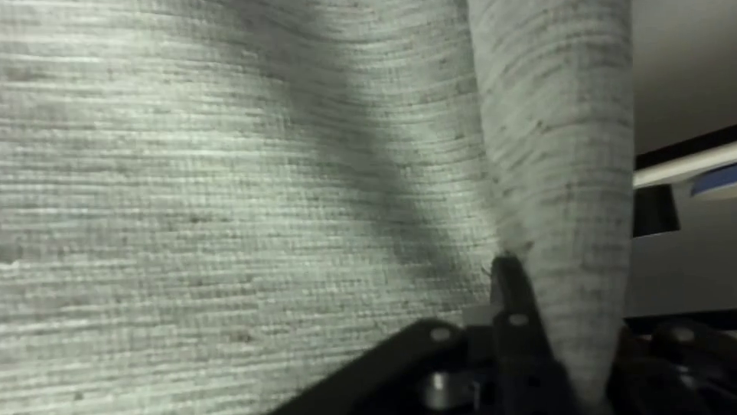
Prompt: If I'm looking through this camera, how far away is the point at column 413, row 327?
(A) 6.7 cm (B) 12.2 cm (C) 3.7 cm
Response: (B) 12.2 cm

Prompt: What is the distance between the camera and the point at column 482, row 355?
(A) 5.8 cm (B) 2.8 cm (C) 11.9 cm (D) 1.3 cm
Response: (C) 11.9 cm

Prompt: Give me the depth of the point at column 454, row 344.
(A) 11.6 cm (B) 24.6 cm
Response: (A) 11.6 cm

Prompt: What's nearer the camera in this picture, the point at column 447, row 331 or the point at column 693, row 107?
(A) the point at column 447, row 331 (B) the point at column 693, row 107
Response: (A) the point at column 447, row 331

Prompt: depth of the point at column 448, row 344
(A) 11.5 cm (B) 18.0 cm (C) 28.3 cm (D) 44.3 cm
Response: (A) 11.5 cm

